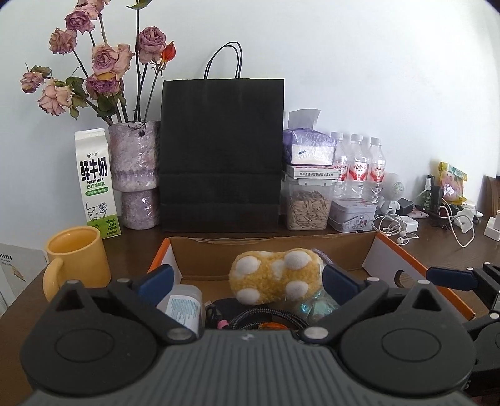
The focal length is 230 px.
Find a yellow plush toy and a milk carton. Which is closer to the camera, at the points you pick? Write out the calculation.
Yellow plush toy: pixel (261, 276), depth ≈ 22.6 cm
Milk carton: pixel (92, 154), depth ≈ 37.9 cm
Depths: 22.6 < 37.9
Closer: yellow plush toy
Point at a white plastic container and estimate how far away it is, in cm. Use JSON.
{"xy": [349, 215], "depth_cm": 49.5}
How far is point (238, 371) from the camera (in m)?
0.045
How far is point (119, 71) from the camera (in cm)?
31.6
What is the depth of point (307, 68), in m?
0.510
